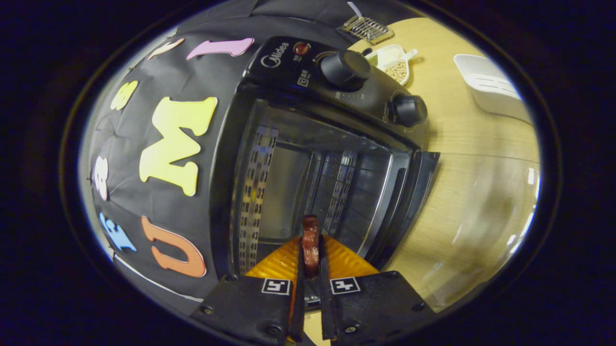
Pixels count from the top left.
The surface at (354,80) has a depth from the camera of 79 millimeters.
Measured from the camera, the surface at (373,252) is 143 millimeters away.
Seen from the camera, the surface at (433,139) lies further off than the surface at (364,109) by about 47 millimeters.
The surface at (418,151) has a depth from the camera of 132 millimeters.
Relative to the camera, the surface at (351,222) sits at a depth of 186 millimeters.
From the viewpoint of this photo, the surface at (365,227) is 163 millimeters away.
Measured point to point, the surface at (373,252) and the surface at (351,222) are 55 millimeters apart.
